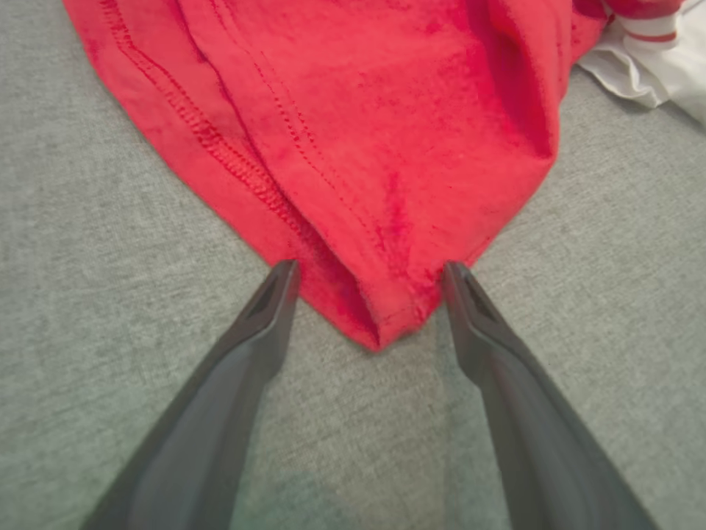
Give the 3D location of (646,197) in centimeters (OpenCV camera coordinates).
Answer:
(11.8, -2.7, 13.8)

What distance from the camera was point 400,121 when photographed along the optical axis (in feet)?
0.395

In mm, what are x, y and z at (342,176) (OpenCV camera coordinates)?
(-3, -27, 108)

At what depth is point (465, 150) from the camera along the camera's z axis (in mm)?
122

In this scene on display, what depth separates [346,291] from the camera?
9.7 centimetres

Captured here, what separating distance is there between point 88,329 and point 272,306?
43mm

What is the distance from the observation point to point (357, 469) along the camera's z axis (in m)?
0.083

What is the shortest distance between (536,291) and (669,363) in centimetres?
5.2

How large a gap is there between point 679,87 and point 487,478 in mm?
198

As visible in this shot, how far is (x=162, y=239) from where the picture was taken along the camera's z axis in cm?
9.5

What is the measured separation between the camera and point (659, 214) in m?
0.135

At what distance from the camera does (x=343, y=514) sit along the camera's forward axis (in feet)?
0.261

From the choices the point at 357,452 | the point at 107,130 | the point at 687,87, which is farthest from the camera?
the point at 687,87

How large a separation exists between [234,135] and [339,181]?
0.115ft

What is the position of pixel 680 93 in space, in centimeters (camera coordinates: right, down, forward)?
(15.9, -8.3, 16.1)

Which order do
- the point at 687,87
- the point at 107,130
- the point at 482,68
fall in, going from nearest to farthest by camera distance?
the point at 107,130 → the point at 482,68 → the point at 687,87

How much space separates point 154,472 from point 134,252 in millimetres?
57

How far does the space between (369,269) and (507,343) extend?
0.124 ft

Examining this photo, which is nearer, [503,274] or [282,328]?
[282,328]

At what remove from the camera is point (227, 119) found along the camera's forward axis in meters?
0.108

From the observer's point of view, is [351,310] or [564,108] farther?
[564,108]

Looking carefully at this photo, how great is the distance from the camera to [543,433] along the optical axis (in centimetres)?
6.1

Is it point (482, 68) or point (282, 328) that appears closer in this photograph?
point (282, 328)
